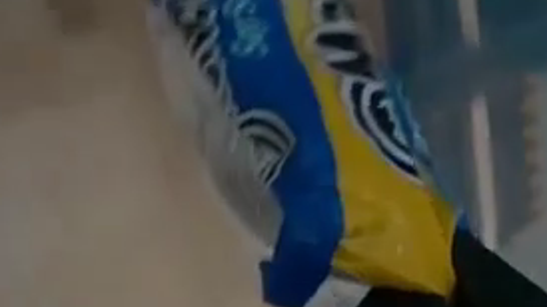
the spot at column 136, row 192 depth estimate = 8.3 in
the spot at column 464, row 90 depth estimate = 9.8 in
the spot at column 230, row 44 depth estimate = 4.0 in
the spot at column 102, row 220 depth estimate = 8.3 in
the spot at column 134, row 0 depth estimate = 7.7 in
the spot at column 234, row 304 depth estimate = 9.3 in
